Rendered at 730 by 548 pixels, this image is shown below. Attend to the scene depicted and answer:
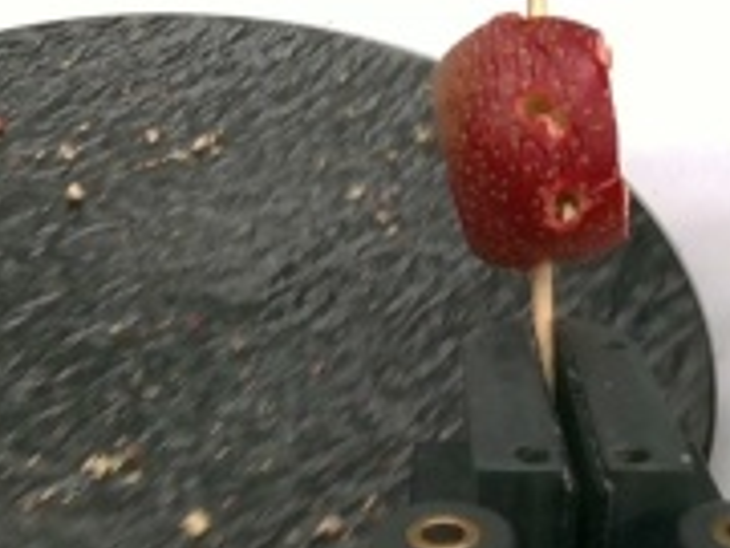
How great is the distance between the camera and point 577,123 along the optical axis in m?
0.094

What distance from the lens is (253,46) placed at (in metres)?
0.263

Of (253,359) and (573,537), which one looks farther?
(253,359)

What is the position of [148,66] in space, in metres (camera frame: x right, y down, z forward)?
(-0.058, -0.056, 0.252)

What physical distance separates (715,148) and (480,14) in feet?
0.346

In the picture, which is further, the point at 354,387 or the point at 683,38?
the point at 683,38

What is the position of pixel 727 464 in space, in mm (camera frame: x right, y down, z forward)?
(84, 44, 194)

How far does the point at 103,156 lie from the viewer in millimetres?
230

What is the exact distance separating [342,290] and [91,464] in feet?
0.232

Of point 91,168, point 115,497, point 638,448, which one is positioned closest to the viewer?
point 638,448

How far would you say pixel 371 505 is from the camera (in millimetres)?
164

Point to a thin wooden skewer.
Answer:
[541, 306]

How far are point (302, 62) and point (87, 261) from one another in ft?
0.303

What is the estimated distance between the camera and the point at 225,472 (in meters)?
0.167

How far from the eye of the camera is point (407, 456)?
0.174 meters

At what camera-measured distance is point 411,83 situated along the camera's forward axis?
260mm

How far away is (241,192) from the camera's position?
229 millimetres

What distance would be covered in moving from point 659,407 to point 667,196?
7.95 inches
